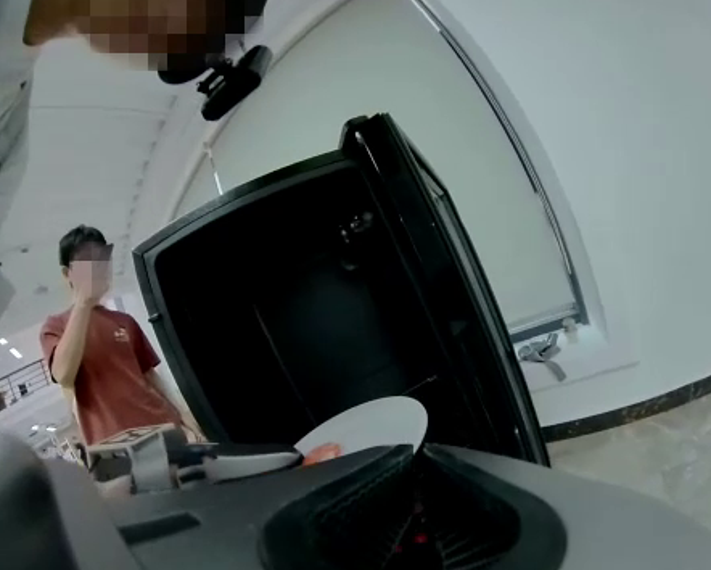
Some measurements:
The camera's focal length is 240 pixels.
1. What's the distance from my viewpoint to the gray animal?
I can't find the gray animal in this picture.
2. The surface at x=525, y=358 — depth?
Looks like 70.4 cm.
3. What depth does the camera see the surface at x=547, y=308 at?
The surface at x=547, y=308 sits about 78.7 cm away.
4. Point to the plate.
x=369, y=432
